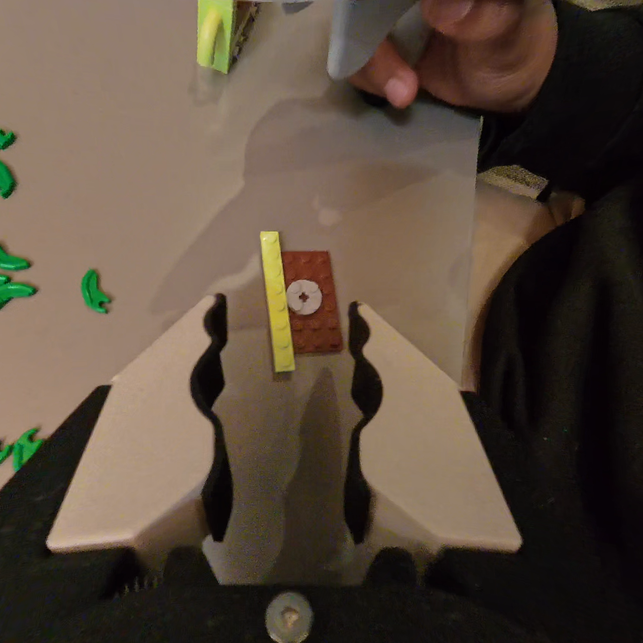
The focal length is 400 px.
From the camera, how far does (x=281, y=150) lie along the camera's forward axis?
0.208 metres

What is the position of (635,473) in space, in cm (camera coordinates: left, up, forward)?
(-11.8, -5.9, 15.8)

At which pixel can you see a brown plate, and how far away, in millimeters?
(317, 322), 180 millimeters

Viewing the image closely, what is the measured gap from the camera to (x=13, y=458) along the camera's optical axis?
0.130 metres

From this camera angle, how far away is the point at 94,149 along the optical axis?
0.179 meters

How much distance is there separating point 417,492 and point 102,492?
55 millimetres

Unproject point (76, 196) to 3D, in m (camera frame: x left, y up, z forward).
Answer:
(0.107, 0.053, 0.169)

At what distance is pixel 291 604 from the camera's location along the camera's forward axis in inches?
1.96

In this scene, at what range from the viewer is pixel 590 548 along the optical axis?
6.3cm

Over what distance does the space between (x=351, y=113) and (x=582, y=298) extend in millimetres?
153

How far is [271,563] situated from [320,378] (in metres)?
0.074

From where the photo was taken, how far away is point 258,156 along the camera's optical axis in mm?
203

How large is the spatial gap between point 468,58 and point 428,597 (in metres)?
0.218

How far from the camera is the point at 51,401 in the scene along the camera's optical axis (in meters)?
0.140

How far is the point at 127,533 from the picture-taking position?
0.194 ft

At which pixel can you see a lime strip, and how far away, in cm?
(278,301), 17.6 cm
